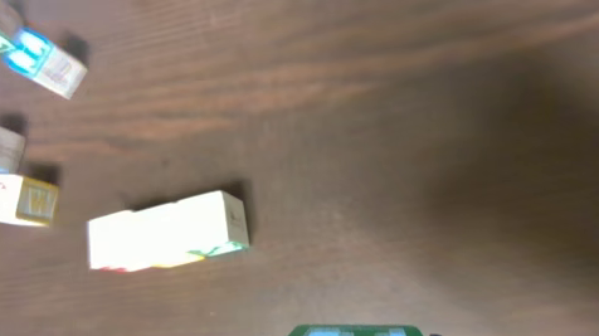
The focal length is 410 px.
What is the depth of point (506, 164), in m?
0.233
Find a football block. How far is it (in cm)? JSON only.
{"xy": [14, 200], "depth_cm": 26.7}
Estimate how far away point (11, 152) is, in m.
0.304
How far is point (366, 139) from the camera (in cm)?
25.4
